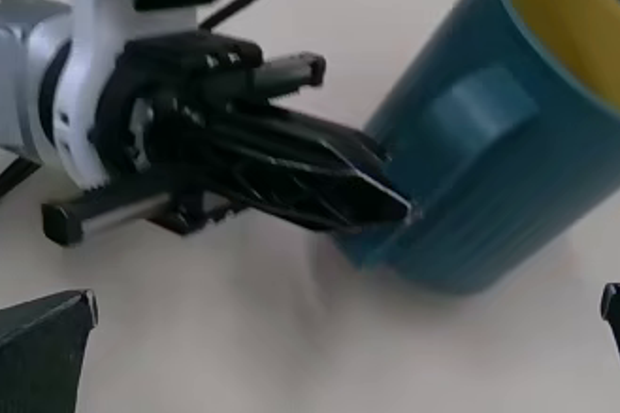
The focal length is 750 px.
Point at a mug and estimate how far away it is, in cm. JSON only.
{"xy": [547, 93], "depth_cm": 20.1}
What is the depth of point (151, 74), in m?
0.229
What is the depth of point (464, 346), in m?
0.274
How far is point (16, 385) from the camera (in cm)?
7.6
